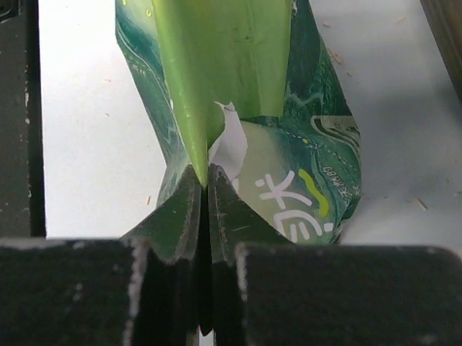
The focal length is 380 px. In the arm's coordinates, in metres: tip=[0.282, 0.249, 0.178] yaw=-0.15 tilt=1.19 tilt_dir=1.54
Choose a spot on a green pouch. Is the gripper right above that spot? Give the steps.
Green pouch: at (225, 51)
Spot straight below the gripper: (205, 172)
Gap right in the picture ≈ 0.008 m
Gap up in the picture ≈ 0.053 m
Picture right, in the arm's axes = (cos(yaw), sin(yaw)) = (cos(-0.15), sin(-0.15)) = (0.989, -0.149)
Picture up, in the arm's axes = (-sin(yaw), cos(yaw)) = (0.149, 0.989)
Move = gap right × picture right + gap up × picture up = 0.008 × (0.989, -0.149) + 0.053 × (0.149, 0.989) = (0.016, 0.051) m
Target = tip + move = (0.282, 0.249) + (0.016, 0.051) = (0.298, 0.300) m
Distance to move = √(0.016² + 0.051²) = 0.053 m
Lined up (within 0.02 m)? 0.053 ≥ 0.02, so no
